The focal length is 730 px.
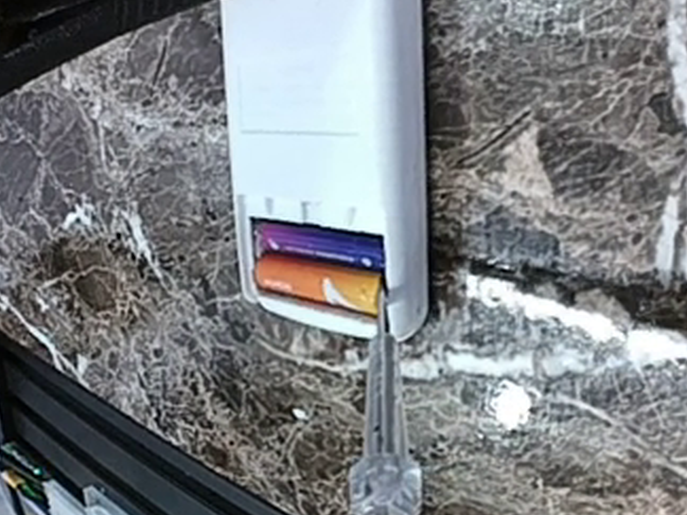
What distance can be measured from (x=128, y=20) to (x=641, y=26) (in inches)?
4.38

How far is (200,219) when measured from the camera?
22.8 centimetres

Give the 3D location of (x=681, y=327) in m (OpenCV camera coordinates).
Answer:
(0.066, 0.013, 0.132)

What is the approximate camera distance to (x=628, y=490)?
0.15 m

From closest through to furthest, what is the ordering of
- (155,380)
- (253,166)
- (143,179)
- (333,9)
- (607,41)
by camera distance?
(607,41) → (333,9) → (253,166) → (143,179) → (155,380)

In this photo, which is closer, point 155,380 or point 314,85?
point 314,85

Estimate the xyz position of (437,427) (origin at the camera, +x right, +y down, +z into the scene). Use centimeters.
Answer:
(2.4, 4.3, 18.0)

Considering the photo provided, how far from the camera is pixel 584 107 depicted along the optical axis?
0.449ft

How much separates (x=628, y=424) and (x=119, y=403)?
220 mm

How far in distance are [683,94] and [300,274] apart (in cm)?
9.8

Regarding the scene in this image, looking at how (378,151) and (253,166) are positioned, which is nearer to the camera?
(378,151)

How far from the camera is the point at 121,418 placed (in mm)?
299

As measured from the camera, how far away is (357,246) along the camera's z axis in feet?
0.54

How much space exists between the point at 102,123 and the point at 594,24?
18.7 cm

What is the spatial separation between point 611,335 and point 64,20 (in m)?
0.14

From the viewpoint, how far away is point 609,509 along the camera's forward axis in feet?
0.49

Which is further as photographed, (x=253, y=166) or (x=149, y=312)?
(x=149, y=312)

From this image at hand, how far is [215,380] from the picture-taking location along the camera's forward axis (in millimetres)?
242

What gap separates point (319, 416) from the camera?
8.27 inches

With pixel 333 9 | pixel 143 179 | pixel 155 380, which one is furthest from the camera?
pixel 155 380

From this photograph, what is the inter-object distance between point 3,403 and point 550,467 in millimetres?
350

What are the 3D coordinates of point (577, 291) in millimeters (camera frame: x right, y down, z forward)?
(49, 7, 146)

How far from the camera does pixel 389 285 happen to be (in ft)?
0.53
